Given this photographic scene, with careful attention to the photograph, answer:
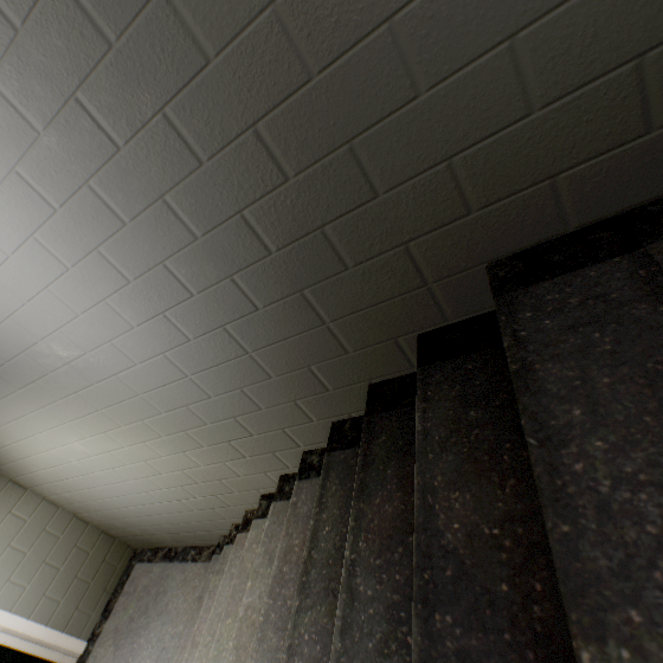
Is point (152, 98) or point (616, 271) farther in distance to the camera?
point (152, 98)

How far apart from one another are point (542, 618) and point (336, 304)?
97 centimetres

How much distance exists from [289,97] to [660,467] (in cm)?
105

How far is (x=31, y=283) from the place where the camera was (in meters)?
1.57

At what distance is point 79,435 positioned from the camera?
2438 millimetres

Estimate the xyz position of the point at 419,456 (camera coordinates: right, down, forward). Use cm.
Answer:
(23, 33, 101)

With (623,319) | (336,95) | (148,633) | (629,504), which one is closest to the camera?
(629,504)

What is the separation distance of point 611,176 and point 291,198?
0.82m

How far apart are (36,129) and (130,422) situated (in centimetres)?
160

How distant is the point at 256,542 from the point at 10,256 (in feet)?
6.30

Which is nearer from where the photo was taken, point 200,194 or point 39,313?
point 200,194

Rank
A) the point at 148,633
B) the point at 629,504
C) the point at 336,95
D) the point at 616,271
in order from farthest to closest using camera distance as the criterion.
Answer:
the point at 148,633
the point at 336,95
the point at 616,271
the point at 629,504

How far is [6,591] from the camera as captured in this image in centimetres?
305

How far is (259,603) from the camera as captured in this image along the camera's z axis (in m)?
1.75

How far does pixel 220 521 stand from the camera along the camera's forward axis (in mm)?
2978

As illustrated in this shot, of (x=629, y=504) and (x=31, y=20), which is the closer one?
(x=629, y=504)

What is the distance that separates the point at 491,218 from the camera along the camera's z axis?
1.06m

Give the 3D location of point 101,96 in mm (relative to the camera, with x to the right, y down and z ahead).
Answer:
(-637, -649, 1017)

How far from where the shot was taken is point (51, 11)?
35.6 inches

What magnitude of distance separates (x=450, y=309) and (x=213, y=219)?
0.83 metres

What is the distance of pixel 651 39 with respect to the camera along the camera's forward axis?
2.52 ft

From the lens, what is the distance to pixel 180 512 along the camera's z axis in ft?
9.88

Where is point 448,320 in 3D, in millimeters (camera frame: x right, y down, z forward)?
(397, -39, 1311)
